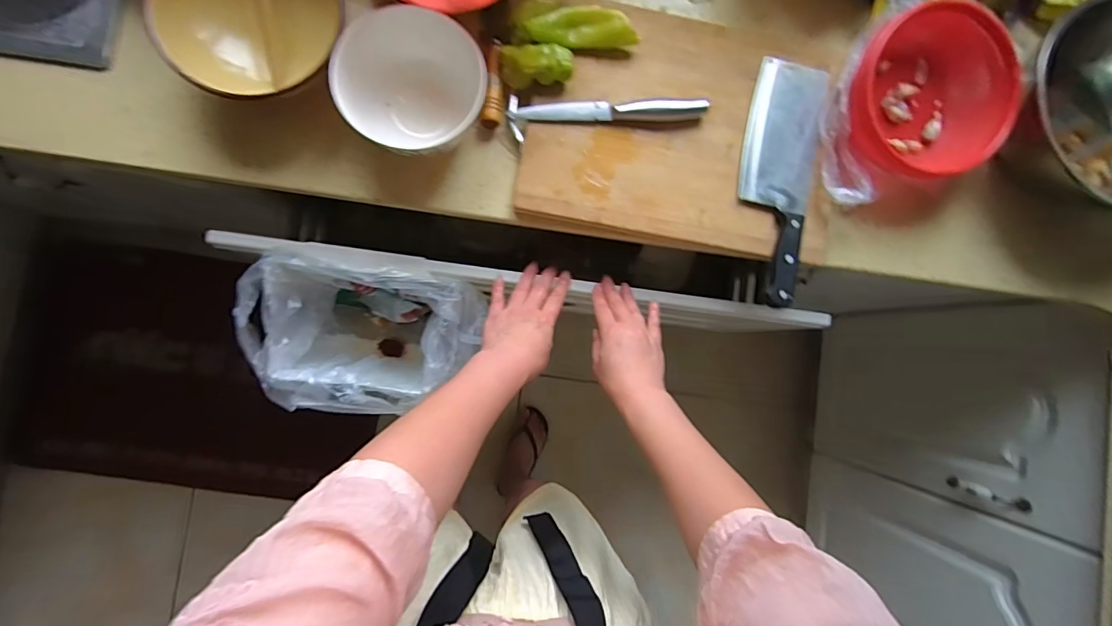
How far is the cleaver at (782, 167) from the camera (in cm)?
54.1
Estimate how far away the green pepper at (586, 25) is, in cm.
52.6
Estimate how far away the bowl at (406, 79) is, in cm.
50.1
